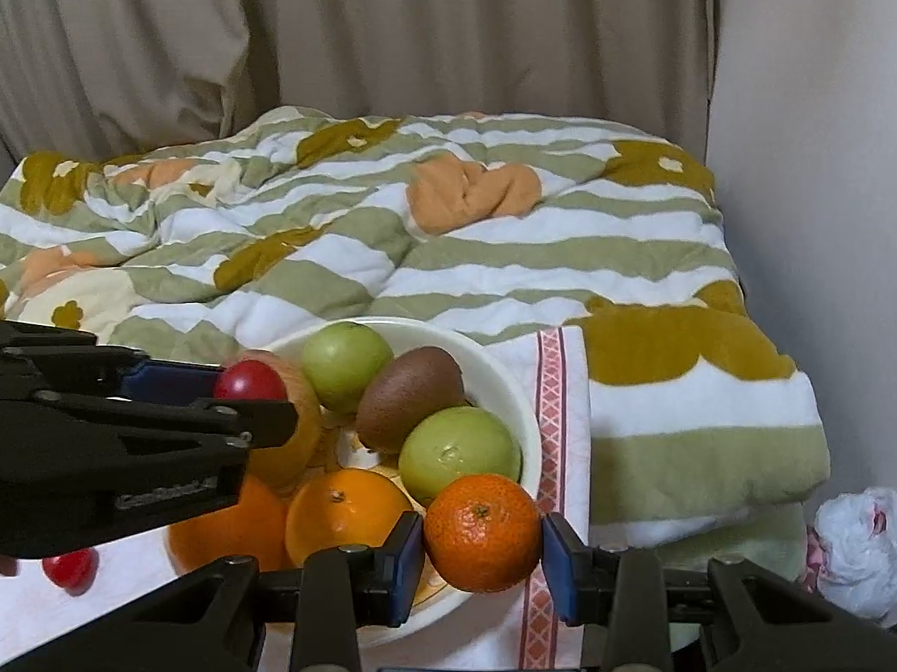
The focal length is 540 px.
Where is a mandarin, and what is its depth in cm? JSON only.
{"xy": [483, 534], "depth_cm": 13.1}
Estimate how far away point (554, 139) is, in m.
0.986
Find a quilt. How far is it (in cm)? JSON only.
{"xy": [485, 266], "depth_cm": 72.8}
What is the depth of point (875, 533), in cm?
48.4
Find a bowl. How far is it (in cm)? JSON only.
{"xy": [520, 416], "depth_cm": 26.5}
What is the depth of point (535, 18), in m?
1.029
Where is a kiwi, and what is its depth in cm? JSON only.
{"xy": [410, 397], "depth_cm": 26.0}
